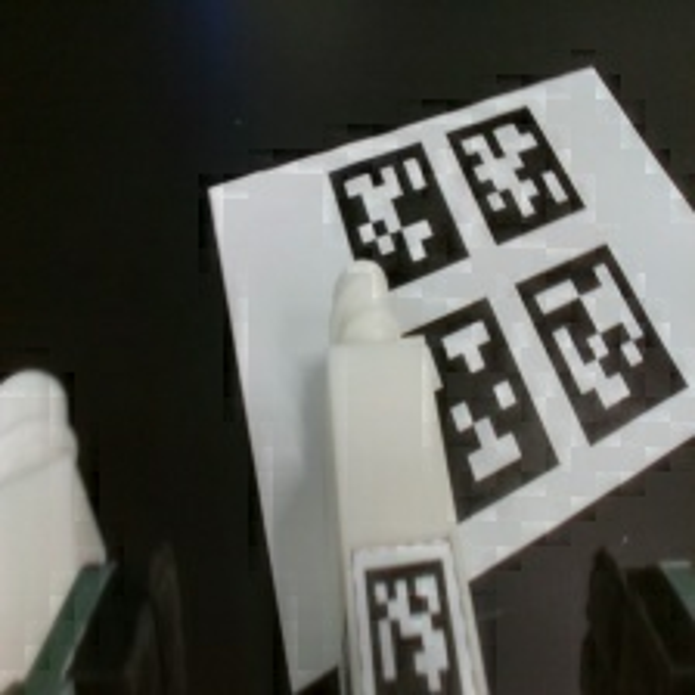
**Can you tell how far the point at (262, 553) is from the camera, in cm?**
15.2

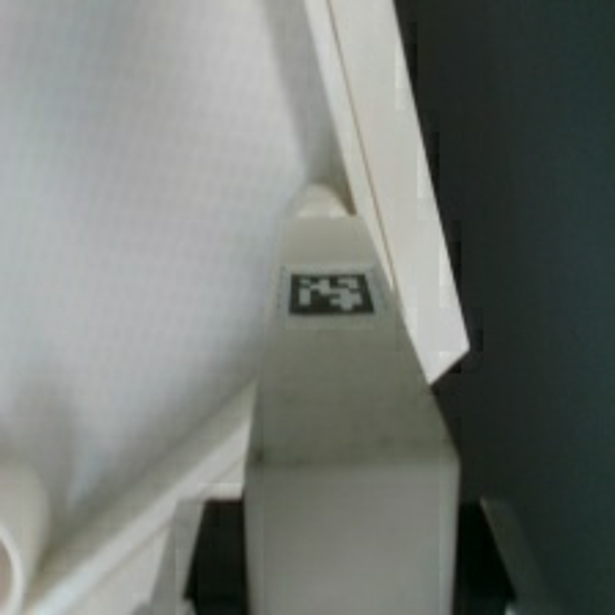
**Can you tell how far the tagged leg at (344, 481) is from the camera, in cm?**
6.2

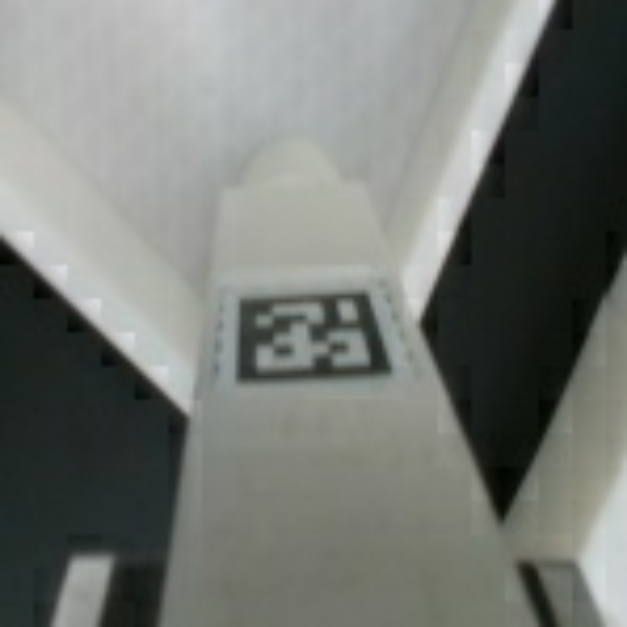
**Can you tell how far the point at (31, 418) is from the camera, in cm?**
18.1

